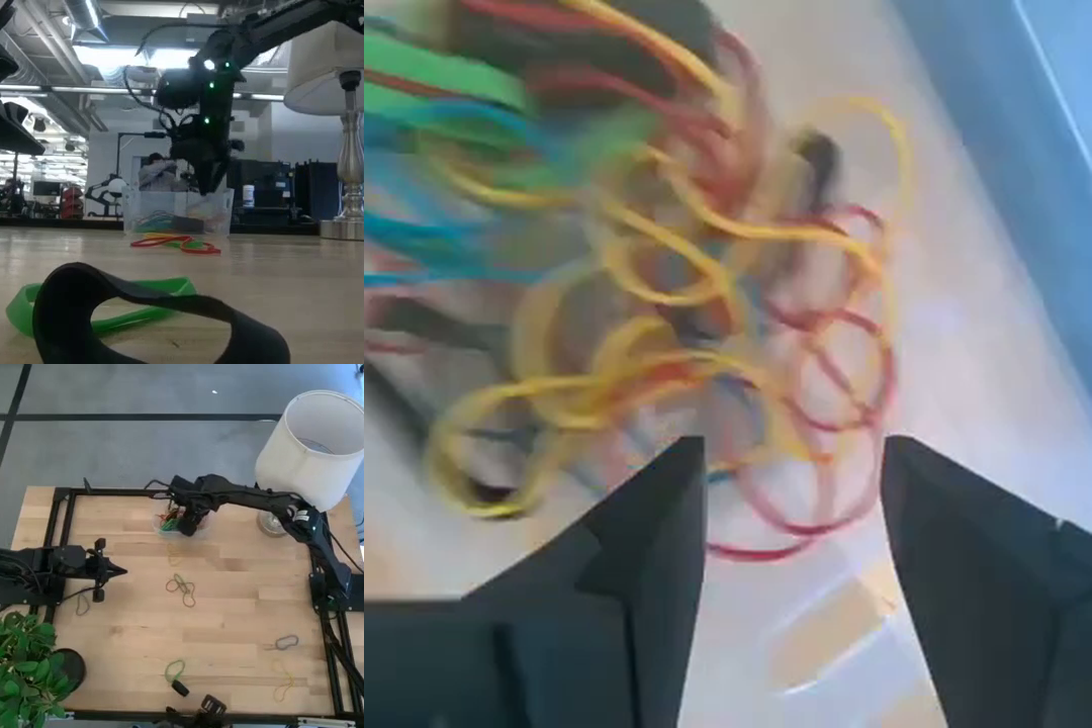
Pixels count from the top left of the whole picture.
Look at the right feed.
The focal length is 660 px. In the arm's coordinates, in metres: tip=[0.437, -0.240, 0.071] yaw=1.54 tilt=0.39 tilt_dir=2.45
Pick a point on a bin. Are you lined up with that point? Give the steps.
Bin: at (1064, 265)
Spot straight below the gripper: (691, 417)
Gap right in the picture ≈ 0.123 m
Gap up in the picture ≈ 0.045 m
Picture right, in the arm's axes = (cos(yaw), sin(yaw)) = (cos(1.54), sin(1.54)) = (0.031, 1.000)
Picture up, in the arm's axes = (-sin(yaw), cos(yaw)) = (-1.000, 0.031)
Move = gap right × picture right + gap up × picture up = 0.123 × (0.031, 1.000) + 0.045 × (-1.000, 0.031) = (-0.041, 0.124) m
Goal = tip + move = (0.437, -0.240) + (-0.041, 0.124) = (0.396, -0.116) m
Length of the move = √((-0.041)² + 0.124²) = 0.131 m
Lined up (within 0.02 m)? 0.131 ≥ 0.02, so no
